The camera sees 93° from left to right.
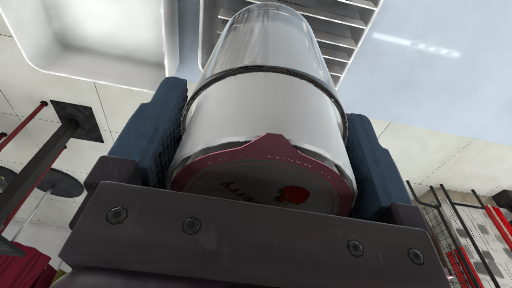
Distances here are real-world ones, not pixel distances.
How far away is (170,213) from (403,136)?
5.700 feet

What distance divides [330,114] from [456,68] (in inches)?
14.18

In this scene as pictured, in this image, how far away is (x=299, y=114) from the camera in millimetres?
82

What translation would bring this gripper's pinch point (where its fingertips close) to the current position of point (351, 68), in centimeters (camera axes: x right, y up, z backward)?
(13.2, 9.7, -21.9)

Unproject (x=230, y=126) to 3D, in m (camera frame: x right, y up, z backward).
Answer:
(-0.008, 0.005, -0.076)

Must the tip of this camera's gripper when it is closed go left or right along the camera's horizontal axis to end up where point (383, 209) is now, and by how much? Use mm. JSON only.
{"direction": "right", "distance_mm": 42}

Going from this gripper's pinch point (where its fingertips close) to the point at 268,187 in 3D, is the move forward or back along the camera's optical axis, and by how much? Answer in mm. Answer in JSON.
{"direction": "back", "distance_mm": 47}

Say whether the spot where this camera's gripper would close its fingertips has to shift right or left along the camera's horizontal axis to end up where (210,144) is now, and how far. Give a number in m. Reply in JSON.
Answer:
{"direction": "left", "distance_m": 0.018}

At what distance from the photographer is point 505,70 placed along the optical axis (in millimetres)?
340

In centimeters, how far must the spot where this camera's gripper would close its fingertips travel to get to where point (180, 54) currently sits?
27.0

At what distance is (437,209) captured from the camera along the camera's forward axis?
1736 millimetres

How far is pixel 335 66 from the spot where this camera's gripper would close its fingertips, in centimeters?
14.7

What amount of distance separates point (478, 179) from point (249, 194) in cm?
237.3

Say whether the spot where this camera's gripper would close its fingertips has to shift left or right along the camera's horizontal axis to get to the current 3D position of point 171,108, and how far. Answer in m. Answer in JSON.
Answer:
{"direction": "left", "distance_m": 0.038}

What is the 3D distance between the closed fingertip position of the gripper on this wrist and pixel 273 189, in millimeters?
53

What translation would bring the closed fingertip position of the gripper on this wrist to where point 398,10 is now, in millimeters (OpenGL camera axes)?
(166, 149, -161)

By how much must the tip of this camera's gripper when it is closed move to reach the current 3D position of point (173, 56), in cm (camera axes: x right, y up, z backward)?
(-10.8, 10.0, -18.0)

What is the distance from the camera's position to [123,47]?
340 millimetres

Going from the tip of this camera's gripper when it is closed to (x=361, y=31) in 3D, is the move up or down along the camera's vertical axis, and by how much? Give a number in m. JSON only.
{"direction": "up", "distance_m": 0.106}

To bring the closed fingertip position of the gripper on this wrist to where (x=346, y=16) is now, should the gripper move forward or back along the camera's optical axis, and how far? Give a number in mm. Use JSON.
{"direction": "forward", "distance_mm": 92}
